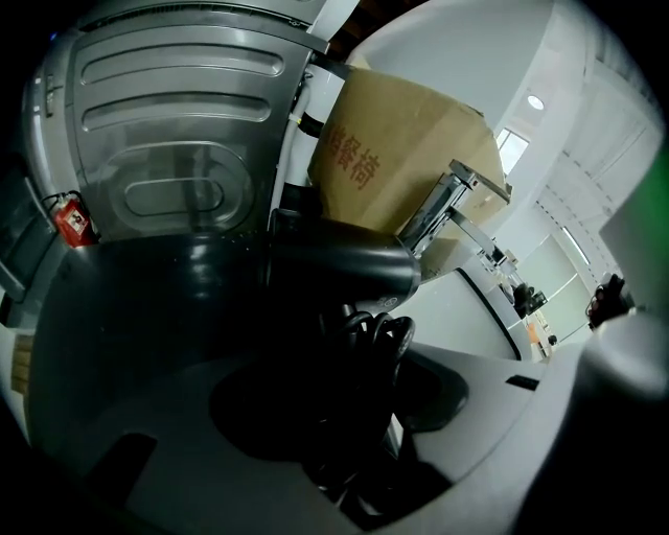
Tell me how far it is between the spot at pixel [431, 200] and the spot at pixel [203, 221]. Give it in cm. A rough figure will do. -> 51 cm
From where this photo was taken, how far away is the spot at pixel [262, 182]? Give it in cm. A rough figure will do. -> 34 cm
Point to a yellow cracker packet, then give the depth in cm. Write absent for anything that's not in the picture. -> absent
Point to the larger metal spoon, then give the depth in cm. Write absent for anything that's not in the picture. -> absent
